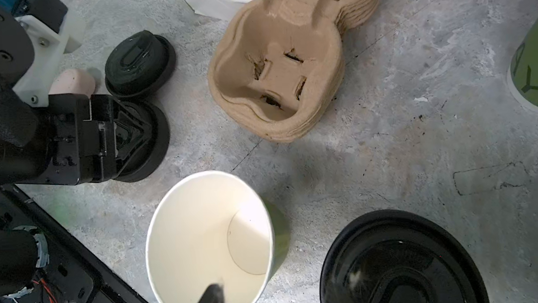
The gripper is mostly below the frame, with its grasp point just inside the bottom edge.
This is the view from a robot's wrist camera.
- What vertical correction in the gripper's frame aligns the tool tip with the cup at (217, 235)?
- down by 12.7 centimeters
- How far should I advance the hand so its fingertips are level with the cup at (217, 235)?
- 15.2 centimeters
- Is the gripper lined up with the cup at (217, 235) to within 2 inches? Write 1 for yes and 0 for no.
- 0
